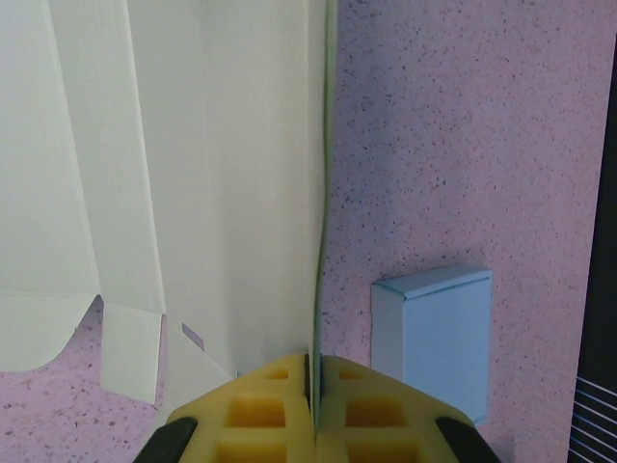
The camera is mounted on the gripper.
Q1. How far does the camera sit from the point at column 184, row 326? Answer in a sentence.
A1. It's roughly 188 mm from the lens.

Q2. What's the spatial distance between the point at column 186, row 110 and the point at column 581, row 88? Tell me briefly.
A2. 457 mm or so.

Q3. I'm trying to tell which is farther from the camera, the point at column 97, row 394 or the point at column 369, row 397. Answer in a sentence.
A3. The point at column 97, row 394 is further away.

